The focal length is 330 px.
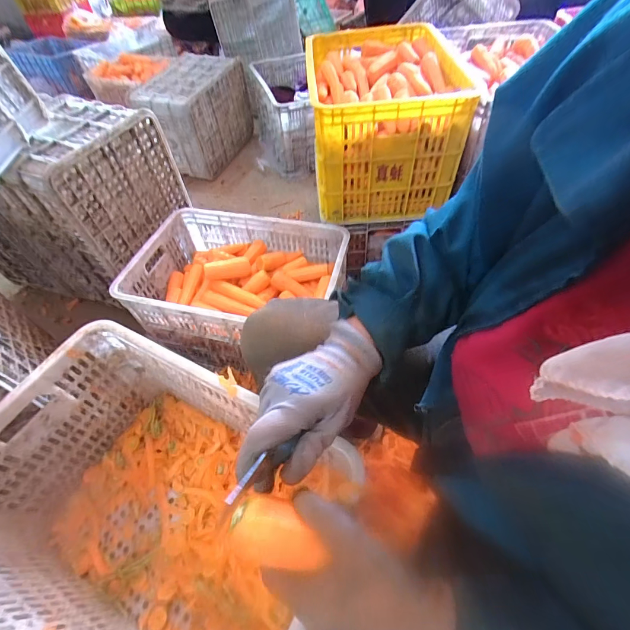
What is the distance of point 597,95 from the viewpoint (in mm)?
164

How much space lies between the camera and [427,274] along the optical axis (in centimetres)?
31.5

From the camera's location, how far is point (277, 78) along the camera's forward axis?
6.435ft

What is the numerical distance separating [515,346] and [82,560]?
0.906m

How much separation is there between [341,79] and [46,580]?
1.288 meters

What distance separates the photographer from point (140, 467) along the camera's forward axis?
2.615 ft

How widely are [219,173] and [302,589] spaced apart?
1.880m

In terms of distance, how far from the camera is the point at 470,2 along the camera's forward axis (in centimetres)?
136.2

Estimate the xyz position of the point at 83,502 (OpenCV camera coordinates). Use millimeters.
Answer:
(-546, 441, 784)

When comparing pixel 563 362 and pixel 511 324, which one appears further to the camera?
pixel 511 324

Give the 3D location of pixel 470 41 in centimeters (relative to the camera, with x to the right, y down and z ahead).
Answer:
(46.7, -82.5, 100.2)

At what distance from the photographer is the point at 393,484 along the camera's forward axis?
2.112ft

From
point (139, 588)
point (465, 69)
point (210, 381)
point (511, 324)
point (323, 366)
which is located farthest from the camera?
point (465, 69)

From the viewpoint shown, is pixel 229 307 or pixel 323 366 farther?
pixel 229 307

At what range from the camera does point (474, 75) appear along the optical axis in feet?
3.035

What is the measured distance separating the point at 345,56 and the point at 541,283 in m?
1.051

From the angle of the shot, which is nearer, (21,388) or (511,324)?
(511,324)

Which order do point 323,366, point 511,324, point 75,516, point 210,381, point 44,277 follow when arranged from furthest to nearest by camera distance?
1. point 44,277
2. point 75,516
3. point 210,381
4. point 323,366
5. point 511,324

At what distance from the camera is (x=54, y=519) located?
0.763 meters

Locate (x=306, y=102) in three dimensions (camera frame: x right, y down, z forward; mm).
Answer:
(-35, -916, 1433)

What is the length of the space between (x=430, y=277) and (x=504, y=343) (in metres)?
0.095

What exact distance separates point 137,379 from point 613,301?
921mm

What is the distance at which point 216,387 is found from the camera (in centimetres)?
58.7
